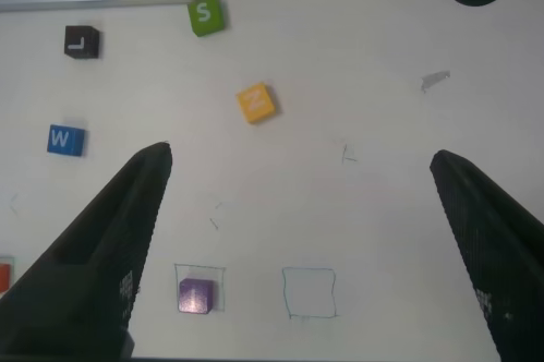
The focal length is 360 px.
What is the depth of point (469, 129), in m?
0.324
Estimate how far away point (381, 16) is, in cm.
33.5
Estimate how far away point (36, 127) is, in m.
0.384
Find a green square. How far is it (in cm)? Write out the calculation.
Position in the image: (204, 10)
Edge pixels: (191, 19), (221, 12)
Size in pixels = sqrt((221 - 191)**2 + (19 - 12)**2) = 31 px
Physical size ~ 3.1 cm
Depth = focal length * physical size / size in pixels = 360 * 3.1 / 31 = 36.0 cm
